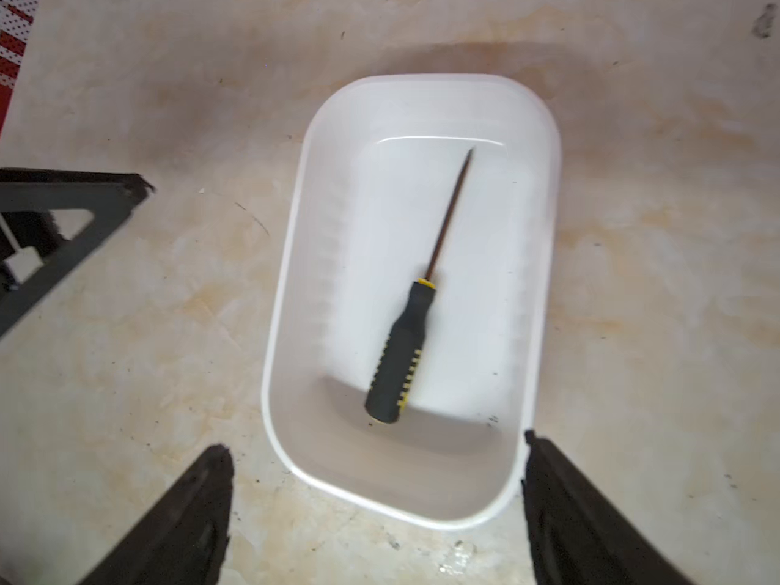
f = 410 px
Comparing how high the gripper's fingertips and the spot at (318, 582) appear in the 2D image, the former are higher.
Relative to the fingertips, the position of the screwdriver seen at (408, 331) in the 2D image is higher.
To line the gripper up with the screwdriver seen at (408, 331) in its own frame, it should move 2.2 cm to the right and 8.5 cm down.
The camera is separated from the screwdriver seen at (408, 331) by 28.1 cm.
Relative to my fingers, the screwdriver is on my right.
